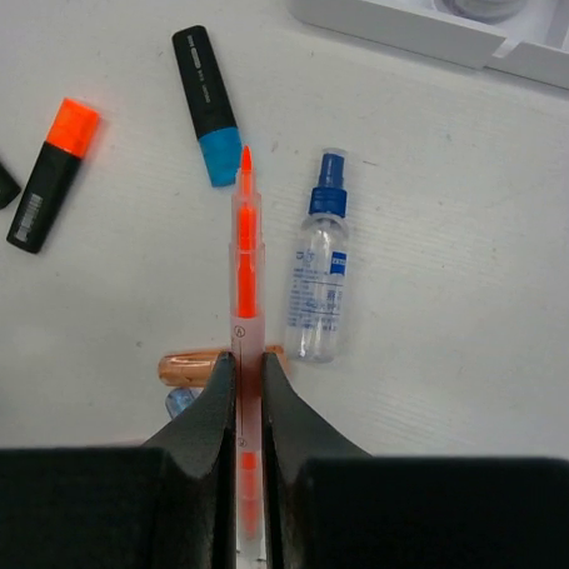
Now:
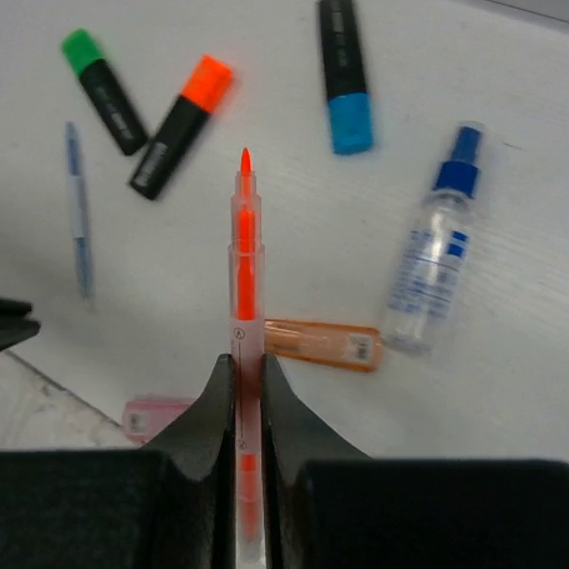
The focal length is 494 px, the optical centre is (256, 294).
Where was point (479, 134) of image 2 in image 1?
[342, 159]
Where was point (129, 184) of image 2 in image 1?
[7, 240]
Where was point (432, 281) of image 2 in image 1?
[322, 300]
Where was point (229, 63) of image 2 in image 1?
[93, 104]
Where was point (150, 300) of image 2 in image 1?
[54, 355]
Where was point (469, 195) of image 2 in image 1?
[342, 216]
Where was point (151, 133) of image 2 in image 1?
[22, 184]
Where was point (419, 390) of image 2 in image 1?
[326, 394]
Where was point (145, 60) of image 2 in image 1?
[0, 106]
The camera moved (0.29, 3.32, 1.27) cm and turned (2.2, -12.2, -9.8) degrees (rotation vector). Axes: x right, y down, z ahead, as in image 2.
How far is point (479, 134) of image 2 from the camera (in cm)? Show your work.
In image 1: (342, 159)
Lens distortion: small
Corrected for the turn = (342, 159) rotated by (-2.2, 12.2, 9.8) degrees = (477, 198)
Disparity in y = 198 - 134 = 64 px
Pixels from centre = 198 - 294 = -96 px
Depth = (focal length * move down - pixels from centre * move ahead) / disparity = (494 * 3.32 - (-96) * 1.27) / 64 = (1640.08 - (-121.92)) / 64 = 1762 / 64 = 27.5 cm
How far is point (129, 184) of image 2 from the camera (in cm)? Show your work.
In image 1: (7, 240)
Lens distortion: small
Corrected for the turn = (7, 240) rotated by (-2.2, 12.2, 9.8) degrees = (138, 233)
Disparity in y = 233 - 184 = 49 px
Pixels from centre = 233 - 294 = -61 px
Depth = (focal length * move down - pixels from centre * move ahead) / disparity = (494 * 3.32 - (-61) * 1.27) / 49 = (1640.08 - (-77.47)) / 49 = 1717.55 / 49 = 35.1 cm
